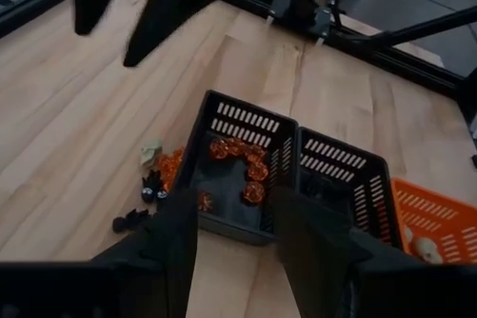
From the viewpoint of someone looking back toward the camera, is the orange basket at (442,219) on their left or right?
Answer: left
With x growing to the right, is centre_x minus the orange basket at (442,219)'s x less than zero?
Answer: yes
